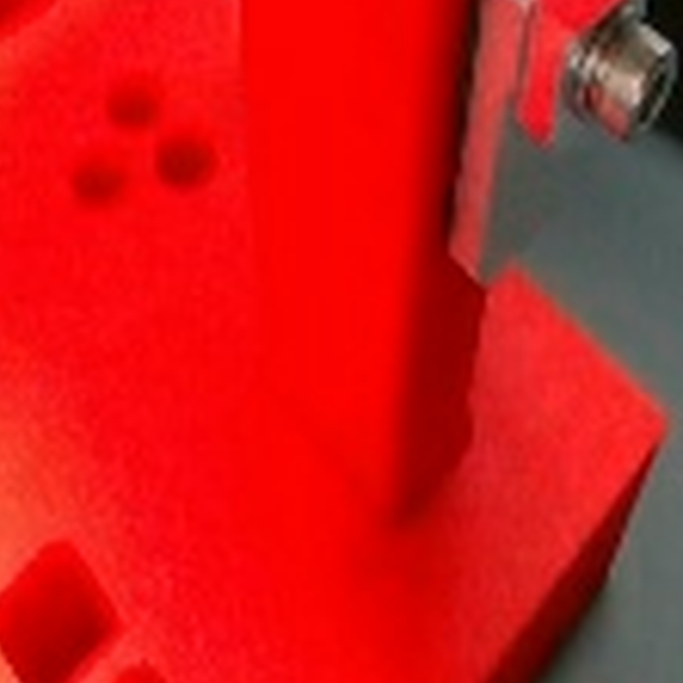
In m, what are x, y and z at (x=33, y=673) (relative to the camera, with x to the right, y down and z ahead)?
(-0.061, 0.050, 0.192)

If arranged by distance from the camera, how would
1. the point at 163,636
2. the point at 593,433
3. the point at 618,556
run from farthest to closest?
the point at 618,556, the point at 593,433, the point at 163,636

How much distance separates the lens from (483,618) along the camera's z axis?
0.18 metres

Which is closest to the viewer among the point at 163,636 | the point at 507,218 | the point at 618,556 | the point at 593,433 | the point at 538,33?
the point at 538,33

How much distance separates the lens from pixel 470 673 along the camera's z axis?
0.570 ft

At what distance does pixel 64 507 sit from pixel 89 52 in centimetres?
10.0

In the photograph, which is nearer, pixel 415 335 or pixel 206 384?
pixel 415 335

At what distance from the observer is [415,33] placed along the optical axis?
119 mm

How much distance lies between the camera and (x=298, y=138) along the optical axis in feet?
0.49

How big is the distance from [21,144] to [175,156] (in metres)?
0.04

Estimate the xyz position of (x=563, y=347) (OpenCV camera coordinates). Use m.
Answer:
(0.047, 0.001, 0.207)

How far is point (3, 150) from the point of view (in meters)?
0.23

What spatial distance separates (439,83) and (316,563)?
0.274 feet

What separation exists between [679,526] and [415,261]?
0.13 meters

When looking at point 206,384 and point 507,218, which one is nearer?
point 507,218

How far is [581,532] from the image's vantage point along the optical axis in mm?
187

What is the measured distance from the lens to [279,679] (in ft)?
0.56

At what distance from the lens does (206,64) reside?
0.24 meters

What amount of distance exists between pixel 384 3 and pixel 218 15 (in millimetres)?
141

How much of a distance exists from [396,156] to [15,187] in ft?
0.40

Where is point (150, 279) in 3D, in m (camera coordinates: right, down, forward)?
(-0.042, -0.010, 0.212)

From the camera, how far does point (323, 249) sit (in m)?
0.16

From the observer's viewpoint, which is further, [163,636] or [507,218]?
[163,636]
